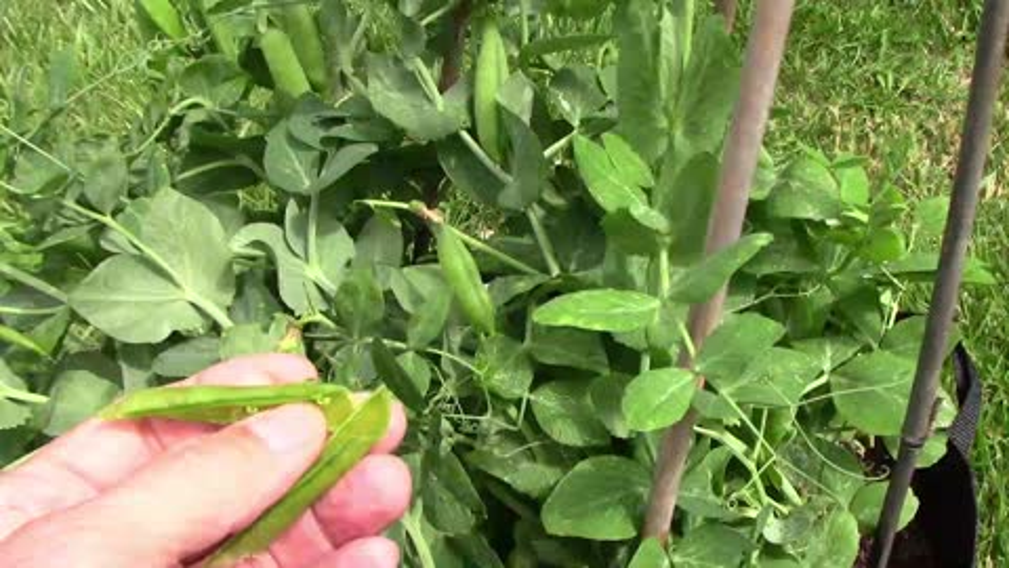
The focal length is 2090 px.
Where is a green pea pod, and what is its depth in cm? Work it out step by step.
Pixel: (228, 402)
Endpoints: (99, 413), (349, 398)
Apparent size = √((349 − 99)² + (413 − 398)²) = 250 px
Physical size ≈ 6.7 cm
Distance from the camera = focal length × physical size / apparent size = 2090 × 6.7 / 250 = 56.0 cm
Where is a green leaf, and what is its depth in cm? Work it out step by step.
Pixel: (165, 282)
Endpoints: (99, 329), (217, 219)
Apparent size = √((217 − 99)² + (329 − 219)²) = 161 px
Physical size ≈ 4.6 cm
Distance from the camera = focal length × physical size / apparent size = 2090 × 4.6 / 161 = 59.7 cm
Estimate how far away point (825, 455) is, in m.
0.62
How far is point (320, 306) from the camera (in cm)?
60.3
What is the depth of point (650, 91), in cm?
56.1
